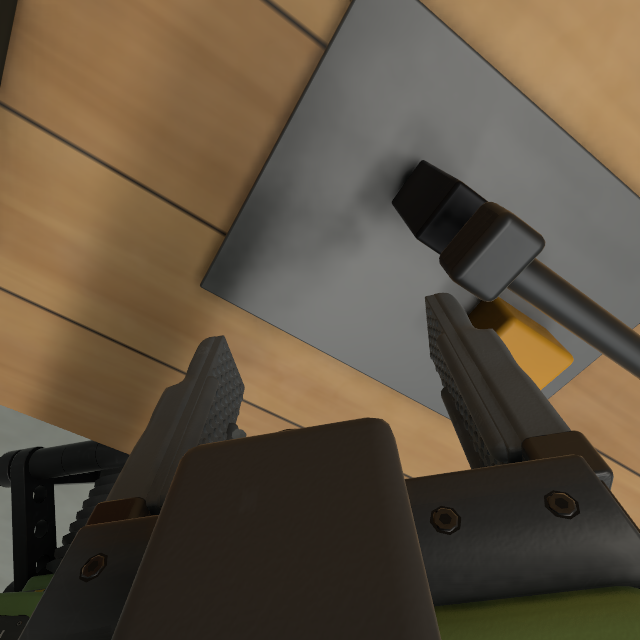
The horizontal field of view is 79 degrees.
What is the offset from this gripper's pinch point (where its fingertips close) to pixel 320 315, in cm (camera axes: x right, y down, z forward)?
(-0.3, -1.3, 11.7)

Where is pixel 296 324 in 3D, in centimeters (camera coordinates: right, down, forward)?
(-1.7, 0.3, 27.8)

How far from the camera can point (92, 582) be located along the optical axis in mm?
66

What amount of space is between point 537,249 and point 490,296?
2.2 centimetres

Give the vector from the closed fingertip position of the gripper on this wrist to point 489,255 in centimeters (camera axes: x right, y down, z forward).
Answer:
(5.6, -3.2, -2.3)

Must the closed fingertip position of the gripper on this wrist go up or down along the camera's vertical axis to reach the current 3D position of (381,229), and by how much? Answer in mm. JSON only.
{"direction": "up", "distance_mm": 67}

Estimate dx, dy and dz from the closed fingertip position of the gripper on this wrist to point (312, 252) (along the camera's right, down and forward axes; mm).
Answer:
(-8, -54, 94)

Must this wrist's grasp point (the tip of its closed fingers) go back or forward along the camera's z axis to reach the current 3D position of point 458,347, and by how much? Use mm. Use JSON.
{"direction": "back", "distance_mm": 42}

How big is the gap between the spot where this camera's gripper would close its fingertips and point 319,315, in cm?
11.8

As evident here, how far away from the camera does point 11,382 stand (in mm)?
314

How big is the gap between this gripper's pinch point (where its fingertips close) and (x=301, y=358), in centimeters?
14.7

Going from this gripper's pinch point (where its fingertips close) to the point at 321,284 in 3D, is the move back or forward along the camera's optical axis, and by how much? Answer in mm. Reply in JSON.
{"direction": "forward", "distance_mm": 105}

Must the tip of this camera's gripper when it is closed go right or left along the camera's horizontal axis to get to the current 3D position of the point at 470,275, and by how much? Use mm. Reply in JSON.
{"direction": "right", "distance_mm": 50}

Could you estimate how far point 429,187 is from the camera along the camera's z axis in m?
0.190

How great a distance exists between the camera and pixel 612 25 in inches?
7.89

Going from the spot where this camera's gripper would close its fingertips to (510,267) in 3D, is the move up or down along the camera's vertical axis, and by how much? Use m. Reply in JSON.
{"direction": "up", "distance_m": 0.029}

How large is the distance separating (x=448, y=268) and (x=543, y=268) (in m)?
0.044

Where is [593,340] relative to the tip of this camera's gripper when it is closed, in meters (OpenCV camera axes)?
(0.118, -0.001, 0.014)

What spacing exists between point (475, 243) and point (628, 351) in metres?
0.099

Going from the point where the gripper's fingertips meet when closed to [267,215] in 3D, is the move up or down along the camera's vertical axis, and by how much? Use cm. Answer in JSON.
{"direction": "up", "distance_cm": 7.5}
